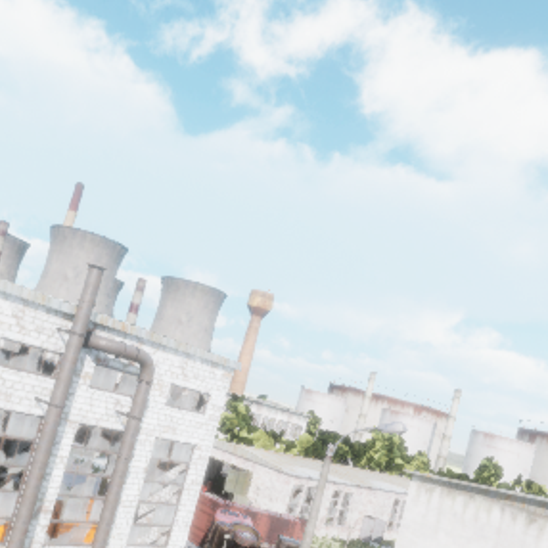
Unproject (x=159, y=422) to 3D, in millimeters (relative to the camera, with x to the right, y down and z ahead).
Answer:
(-5314, 6911, 26995)

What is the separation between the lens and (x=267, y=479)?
4893cm

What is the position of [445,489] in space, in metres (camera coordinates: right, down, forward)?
(10.44, 13.97, 40.40)

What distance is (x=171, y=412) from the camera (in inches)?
1084

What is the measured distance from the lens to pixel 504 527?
37.9 meters

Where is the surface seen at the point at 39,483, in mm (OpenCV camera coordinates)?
(-8621, 7770, 20674)

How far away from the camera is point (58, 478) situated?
22759 millimetres

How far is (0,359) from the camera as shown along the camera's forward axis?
38.3 meters

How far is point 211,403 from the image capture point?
97.4 feet

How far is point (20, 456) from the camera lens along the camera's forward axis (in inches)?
1457

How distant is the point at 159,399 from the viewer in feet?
88.3

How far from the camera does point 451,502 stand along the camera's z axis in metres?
40.0

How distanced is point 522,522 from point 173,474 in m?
21.0
